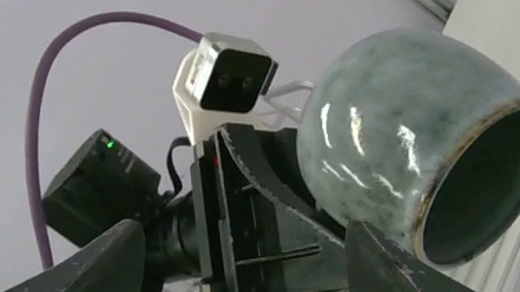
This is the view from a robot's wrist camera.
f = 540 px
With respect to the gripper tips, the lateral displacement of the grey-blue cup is 6 cm right.
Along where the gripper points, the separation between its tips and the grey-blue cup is 5 cm.
